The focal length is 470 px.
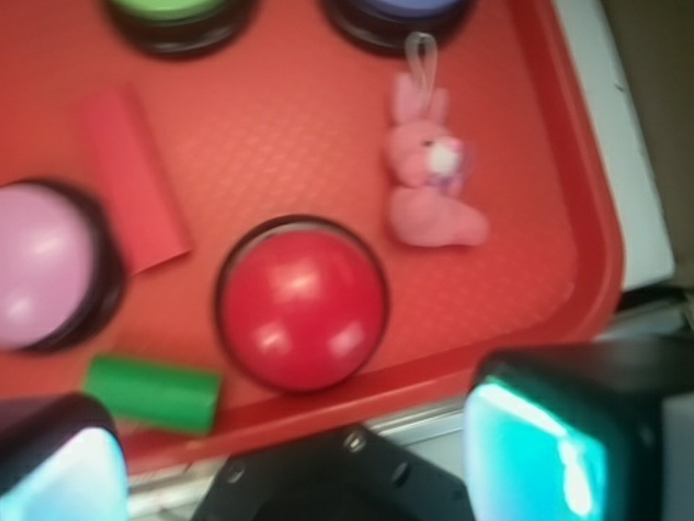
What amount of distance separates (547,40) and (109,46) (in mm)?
233

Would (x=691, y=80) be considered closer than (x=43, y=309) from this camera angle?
No

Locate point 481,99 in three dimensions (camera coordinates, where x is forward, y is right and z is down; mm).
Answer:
(261, 74, -88)

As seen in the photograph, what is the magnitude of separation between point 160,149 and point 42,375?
131 mm

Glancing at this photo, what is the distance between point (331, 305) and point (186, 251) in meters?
0.077

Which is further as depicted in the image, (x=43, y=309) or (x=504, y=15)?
(x=504, y=15)

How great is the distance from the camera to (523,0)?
0.259m

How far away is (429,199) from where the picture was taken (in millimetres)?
218

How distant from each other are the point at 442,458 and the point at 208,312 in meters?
0.143

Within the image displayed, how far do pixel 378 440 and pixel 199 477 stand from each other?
93mm

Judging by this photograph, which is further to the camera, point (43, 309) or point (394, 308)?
point (394, 308)

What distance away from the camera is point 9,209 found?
192mm

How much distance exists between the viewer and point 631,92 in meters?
0.278

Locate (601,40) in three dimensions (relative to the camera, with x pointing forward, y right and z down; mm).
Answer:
(277, 150, -129)

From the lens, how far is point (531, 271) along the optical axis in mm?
261

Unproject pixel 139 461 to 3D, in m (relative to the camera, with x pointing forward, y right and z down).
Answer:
(0.215, -0.098, 0.096)

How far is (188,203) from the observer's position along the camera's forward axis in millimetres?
236

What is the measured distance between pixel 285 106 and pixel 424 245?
4.01 inches

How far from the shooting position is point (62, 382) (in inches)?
8.80

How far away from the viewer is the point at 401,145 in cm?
22.6

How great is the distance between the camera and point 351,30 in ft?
0.797
